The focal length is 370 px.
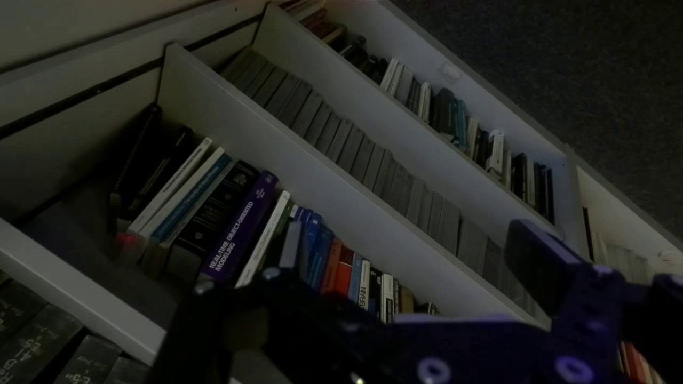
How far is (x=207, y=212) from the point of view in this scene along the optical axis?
64.1cm

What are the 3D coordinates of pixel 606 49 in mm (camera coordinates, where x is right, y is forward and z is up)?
(775, 1047, 407)

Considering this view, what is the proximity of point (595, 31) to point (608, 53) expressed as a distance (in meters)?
0.08

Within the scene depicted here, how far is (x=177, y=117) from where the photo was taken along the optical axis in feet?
2.44

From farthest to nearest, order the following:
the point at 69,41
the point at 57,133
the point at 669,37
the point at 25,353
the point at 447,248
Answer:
the point at 669,37
the point at 447,248
the point at 57,133
the point at 69,41
the point at 25,353

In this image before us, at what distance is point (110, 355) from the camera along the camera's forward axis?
0.41 m

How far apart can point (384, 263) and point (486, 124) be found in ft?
2.41

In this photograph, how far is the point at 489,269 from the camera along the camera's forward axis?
37.01 inches

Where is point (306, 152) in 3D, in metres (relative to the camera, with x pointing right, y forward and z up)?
(-0.054, 0.664, 0.070)

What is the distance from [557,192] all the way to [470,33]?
0.56 metres

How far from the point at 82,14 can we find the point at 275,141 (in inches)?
12.88

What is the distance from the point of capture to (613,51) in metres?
1.04

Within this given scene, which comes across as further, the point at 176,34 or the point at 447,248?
the point at 447,248

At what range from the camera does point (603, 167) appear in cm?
124.3

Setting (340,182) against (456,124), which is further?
(456,124)

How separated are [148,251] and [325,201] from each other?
32.1 centimetres

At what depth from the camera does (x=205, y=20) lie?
0.73 metres

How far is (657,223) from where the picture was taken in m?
1.26

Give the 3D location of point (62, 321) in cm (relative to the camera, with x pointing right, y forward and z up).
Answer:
(-30.9, 41.4, -14.7)

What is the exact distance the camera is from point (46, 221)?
634 millimetres

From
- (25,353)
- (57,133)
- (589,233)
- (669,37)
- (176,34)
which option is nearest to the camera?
(25,353)

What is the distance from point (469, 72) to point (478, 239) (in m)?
0.55

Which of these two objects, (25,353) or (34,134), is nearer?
(25,353)
